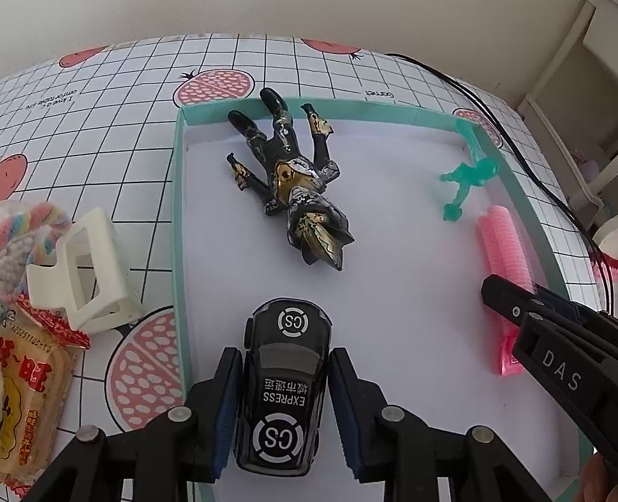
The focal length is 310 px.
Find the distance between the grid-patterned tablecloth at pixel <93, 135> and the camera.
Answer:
179 mm.
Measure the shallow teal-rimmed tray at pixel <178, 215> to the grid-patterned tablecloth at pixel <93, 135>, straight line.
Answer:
133 mm.
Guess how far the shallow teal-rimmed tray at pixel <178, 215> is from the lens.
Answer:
134 mm.
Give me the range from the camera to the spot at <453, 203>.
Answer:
192 mm.
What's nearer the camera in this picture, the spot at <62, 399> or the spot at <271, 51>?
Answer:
The spot at <62, 399>.
